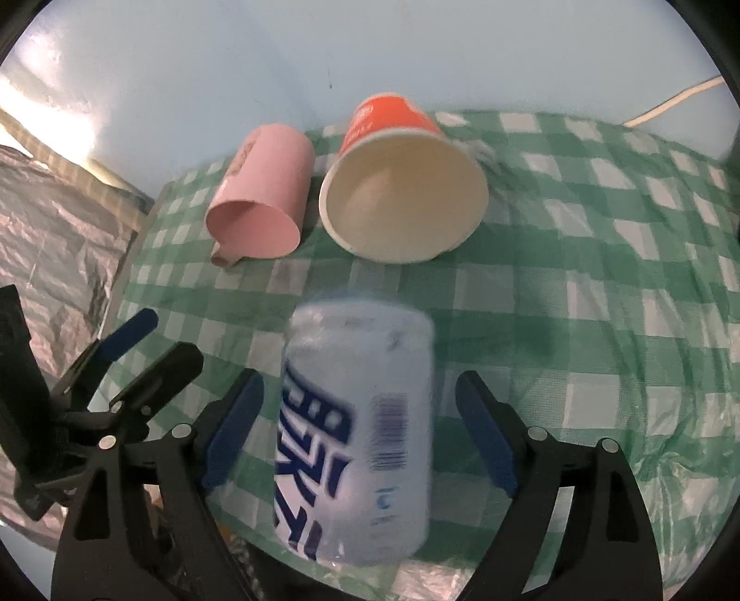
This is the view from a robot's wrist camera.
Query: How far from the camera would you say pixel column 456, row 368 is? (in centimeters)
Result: 14.1 centimeters
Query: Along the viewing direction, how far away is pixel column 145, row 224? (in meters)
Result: 0.391 meters
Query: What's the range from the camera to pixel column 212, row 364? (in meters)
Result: 0.208 meters
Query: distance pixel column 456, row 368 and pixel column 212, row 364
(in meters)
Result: 0.187 meters
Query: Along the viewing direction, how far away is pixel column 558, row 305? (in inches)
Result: 5.1 inches
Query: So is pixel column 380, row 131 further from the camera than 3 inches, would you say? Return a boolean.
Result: true
